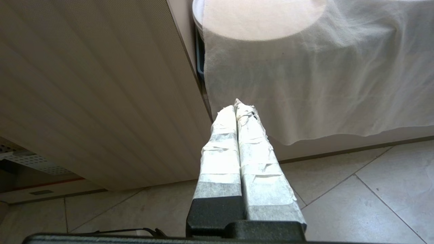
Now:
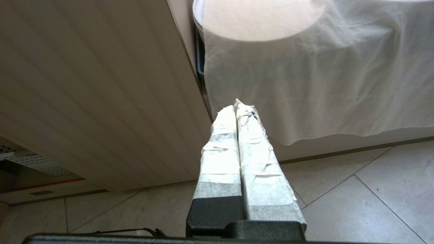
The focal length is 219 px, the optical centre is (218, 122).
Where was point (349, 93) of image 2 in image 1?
[350, 92]
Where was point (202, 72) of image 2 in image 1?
[202, 72]
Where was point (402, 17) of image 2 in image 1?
[403, 16]
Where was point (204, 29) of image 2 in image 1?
[204, 28]
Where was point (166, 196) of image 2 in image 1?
[166, 195]
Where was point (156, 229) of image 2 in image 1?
[156, 229]
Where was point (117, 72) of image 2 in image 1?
[116, 72]
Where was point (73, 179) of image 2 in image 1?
[73, 179]
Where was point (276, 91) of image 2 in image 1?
[276, 91]
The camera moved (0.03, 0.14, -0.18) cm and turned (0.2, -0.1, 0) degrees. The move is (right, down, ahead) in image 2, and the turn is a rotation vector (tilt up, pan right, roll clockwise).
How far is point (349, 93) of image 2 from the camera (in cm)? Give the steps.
Same point in image 1: (350, 92)
Lens distortion: small
Corrected for the turn = (350, 92) rotated by (-0.2, 0.1, 0) degrees = (350, 93)
Shift in x = 350 - 349 = 1 px, too small to triangulate
Estimated depth: about 43.7 cm
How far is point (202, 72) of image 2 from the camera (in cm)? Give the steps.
Same point in image 1: (202, 72)
Lens distortion: small
Corrected for the turn = (202, 72) rotated by (-0.2, 0.1, 0) degrees = (202, 73)
Shift in y = 73 - 72 = 1 px, too small to triangulate
Estimated depth: about 37.8 cm
